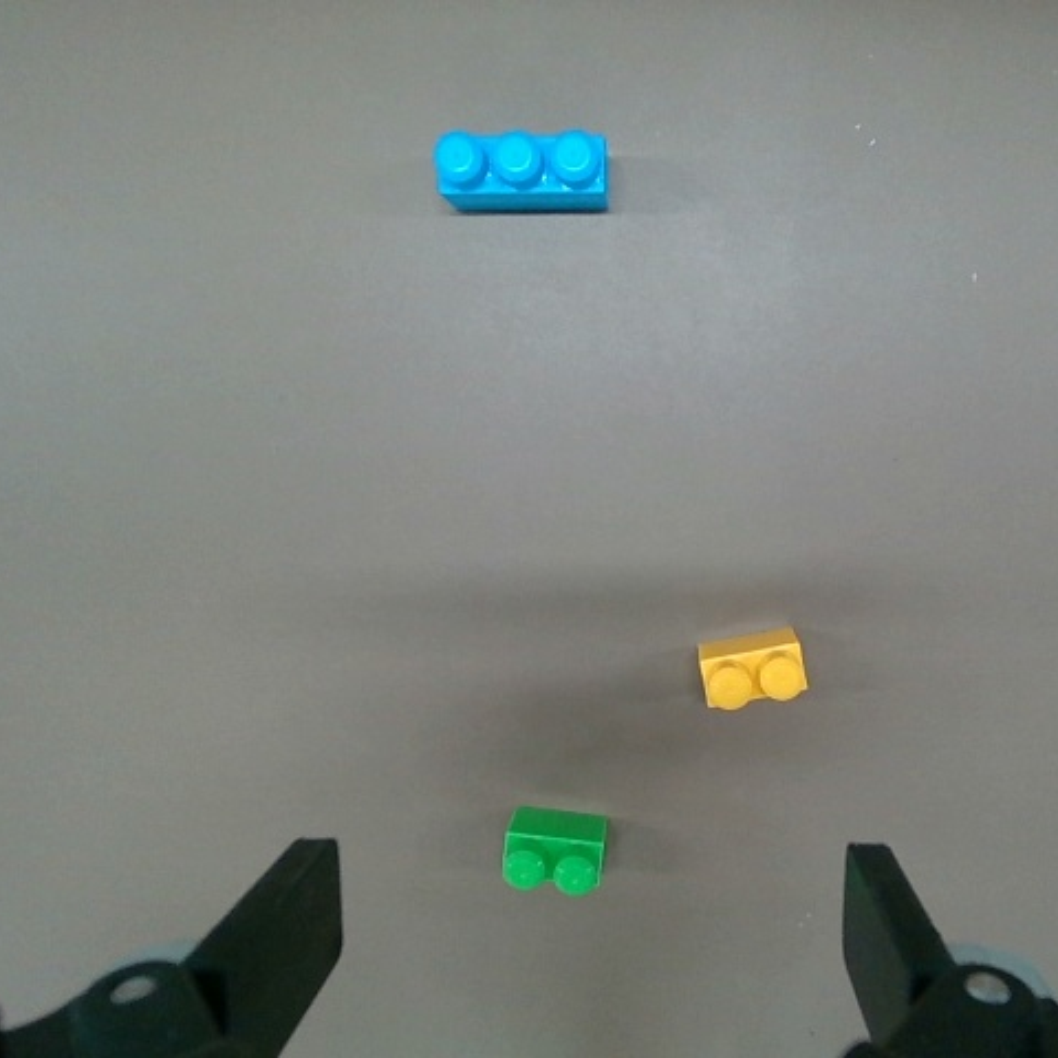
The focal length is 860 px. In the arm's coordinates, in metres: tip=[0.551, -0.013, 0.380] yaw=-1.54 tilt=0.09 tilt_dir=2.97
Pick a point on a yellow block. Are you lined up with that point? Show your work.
Yellow block: at (748, 666)
Going straight down, the gripper lands at: (645, 529)
Offset right in the image: about 0.061 m
Offset up in the image: about -0.077 m
Image right, in the arm's axes = (cos(yaw), sin(yaw)) = (cos(-1.54), sin(-1.54)) = (0.031, -1.000)
Image up, in the arm's axes = (-sin(yaw), cos(yaw)) = (1.000, 0.031)
Move = offset right * image right + offset up * image up = 0.061 * (0.031, -1.000) + (-0.077) * (1.000, 0.031) = (-0.075, -0.063) m
New position = tip + move = (0.551, -0.013) + (-0.075, -0.063) = (0.476, -0.076) m
Length of the move = sqrt((-0.075)^2 + (-0.063)^2) = 0.098 m
Lined up (within 0.02 m)? 0.098 >= 0.02, so no
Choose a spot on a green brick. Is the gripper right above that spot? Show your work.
Green brick: at (552, 843)
Going straight down, the gripper lands at: (645, 529)
Offset right in the image: about -0.062 m
Offset up in the image: about -0.193 m
Image right, in the arm's axes = (cos(yaw), sin(yaw)) = (cos(-1.54), sin(-1.54)) = (0.031, -1.000)
Image up, in the arm's axes = (-sin(yaw), cos(yaw)) = (1.000, 0.031)
Move = offset right * image right + offset up * image up = -0.062 * (0.031, -1.000) + (-0.193) * (1.000, 0.031) = (-0.195, 0.056) m
New position = tip + move = (0.551, -0.013) + (-0.195, 0.056) = (0.356, 0.043) m
Length of the move = sqrt((-0.195)^2 + 0.056^2) = 0.203 m
Lined up (within 0.02 m)? 0.203 >= 0.02, so no
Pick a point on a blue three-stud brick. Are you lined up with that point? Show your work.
Blue three-stud brick: at (514, 170)
Going straight down, the gripper lands at: (645, 529)
Offset right in the image: about -0.067 m
Offset up in the image: about 0.207 m
Image right, in the arm's axes = (cos(yaw), sin(yaw)) = (cos(-1.54), sin(-1.54)) = (0.031, -1.000)
Image up, in the arm's axes = (-sin(yaw), cos(yaw)) = (1.000, 0.031)
Move = offset right * image right + offset up * image up = -0.067 * (0.031, -1.000) + 0.207 * (1.000, 0.031) = (0.205, 0.073) m
New position = tip + move = (0.551, -0.013) + (0.205, 0.073) = (0.756, 0.060) m
Length of the move = sqrt(0.205^2 + 0.073^2) = 0.218 m
Lined up (within 0.02 m)? 0.218 >= 0.02, so no
